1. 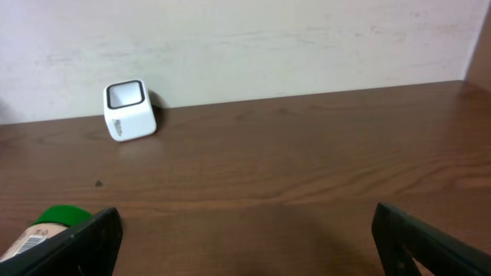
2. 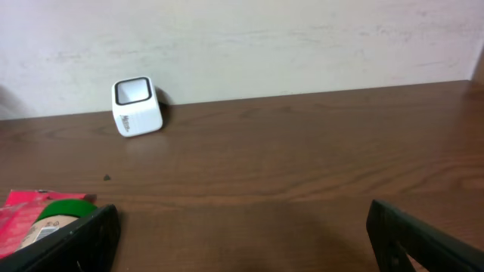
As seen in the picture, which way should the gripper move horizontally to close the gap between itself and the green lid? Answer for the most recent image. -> left
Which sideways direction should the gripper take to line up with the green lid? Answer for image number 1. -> left
